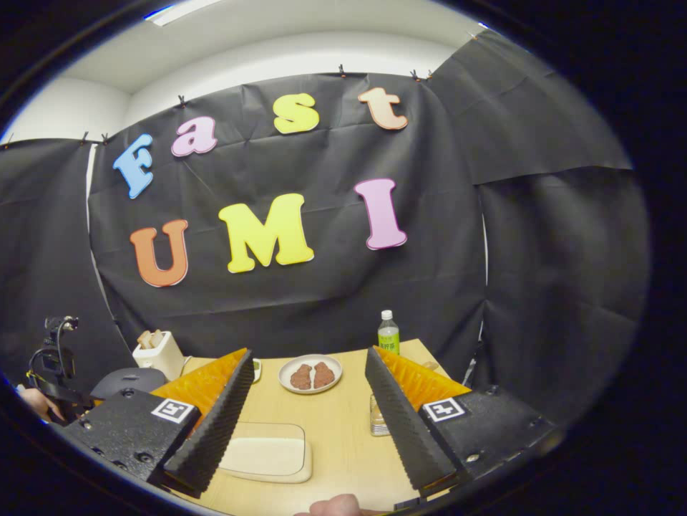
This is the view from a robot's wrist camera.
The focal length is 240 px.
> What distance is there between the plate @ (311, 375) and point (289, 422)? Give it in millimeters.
212 mm
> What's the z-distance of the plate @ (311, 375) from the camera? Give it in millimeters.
624 mm
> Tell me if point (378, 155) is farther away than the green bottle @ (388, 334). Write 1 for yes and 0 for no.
1
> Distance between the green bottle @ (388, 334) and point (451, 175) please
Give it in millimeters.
797 mm
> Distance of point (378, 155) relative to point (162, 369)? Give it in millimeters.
1239 mm
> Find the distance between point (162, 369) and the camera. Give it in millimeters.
484 mm
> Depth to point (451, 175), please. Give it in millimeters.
889 mm
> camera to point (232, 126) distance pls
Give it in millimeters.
795 mm
